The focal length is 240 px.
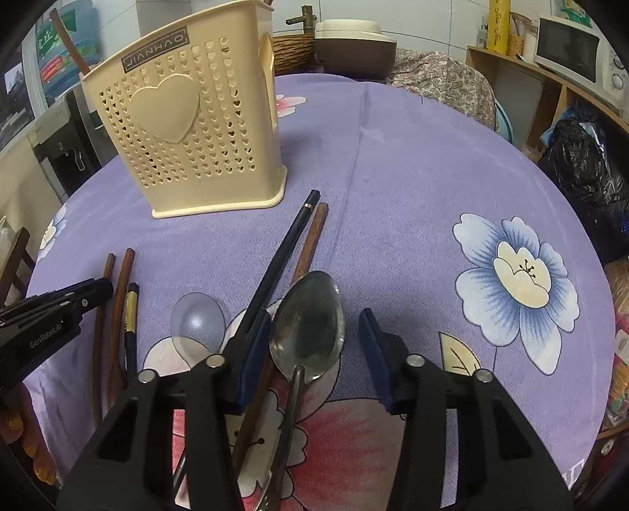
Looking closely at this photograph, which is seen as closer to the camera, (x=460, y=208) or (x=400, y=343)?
(x=400, y=343)

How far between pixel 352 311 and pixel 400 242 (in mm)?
61

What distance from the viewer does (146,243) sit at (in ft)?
0.571

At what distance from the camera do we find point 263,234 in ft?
0.563

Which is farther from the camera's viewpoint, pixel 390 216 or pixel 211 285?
pixel 390 216

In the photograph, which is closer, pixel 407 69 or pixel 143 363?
pixel 143 363

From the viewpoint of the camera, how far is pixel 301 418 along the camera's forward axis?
9.7 cm

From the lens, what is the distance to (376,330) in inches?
3.80

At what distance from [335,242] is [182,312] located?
111 mm

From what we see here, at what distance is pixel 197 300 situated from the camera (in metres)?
0.140

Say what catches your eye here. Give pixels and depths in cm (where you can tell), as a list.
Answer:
- black bag (582, 165)
- metal spoon (309, 322): 10.9 cm
- black chopstick (283, 260): 15.3 cm
- microwave (570, 51)
- clear plastic spoon (199, 318)
- cream perforated utensil holder (189, 138): 13.6 cm

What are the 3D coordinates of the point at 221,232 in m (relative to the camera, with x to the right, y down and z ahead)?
(-0.072, -0.017, 0.176)

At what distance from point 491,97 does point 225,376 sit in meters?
0.919

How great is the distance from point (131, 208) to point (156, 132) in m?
0.127

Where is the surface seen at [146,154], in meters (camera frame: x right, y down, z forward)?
(-0.132, -0.078, 0.143)

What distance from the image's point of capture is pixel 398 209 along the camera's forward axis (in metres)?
0.180

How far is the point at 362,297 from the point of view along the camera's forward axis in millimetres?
136

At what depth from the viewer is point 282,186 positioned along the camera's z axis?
19.9cm
